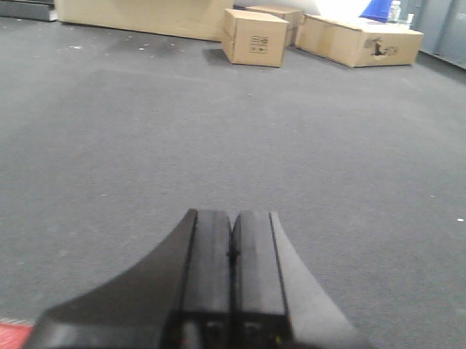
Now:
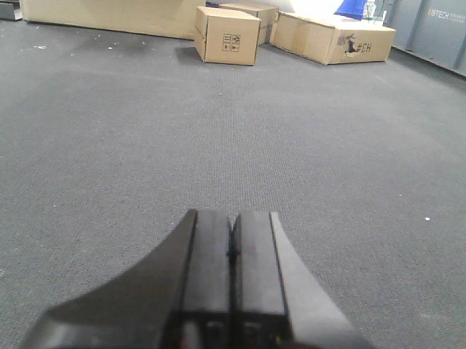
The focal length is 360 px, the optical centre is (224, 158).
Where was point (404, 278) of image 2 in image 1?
[439, 275]
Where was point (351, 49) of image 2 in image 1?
[377, 52]
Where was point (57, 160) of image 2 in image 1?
[100, 153]
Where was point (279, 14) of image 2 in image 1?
[306, 17]
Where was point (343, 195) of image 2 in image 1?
[375, 194]
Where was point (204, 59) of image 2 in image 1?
[232, 60]
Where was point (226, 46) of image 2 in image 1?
[254, 48]
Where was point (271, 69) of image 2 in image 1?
[298, 71]
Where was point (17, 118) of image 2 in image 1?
[60, 114]
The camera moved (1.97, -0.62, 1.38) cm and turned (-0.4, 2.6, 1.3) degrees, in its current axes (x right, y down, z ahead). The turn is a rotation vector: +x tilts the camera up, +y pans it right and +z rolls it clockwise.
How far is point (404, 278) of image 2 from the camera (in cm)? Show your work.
Same point in image 1: (439, 275)
Lens distortion: small
Corrected for the turn = (439, 275) rotated by (0.4, -2.6, -1.3) degrees = (419, 265)
Shift in x = 419 - 404 = 15 px
Pixels from centre = 419 - 224 = 195 px
Depth = (focal length × move right - pixels from centre × move ahead) / shift = (360 × 1.97 - 195 × 1.38) / 15 = (709.2 - 269.1) / 15 = 440.1 / 15 = 29.3 cm
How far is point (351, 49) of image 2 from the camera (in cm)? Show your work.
Same point in image 1: (377, 52)
Lens distortion: small
Corrected for the turn = (377, 52) rotated by (0.4, -2.6, -1.3) degrees = (356, 48)
Shift in x = 356 - 351 = 5 px, too small to triangulate
Depth ≈ 92.0 cm
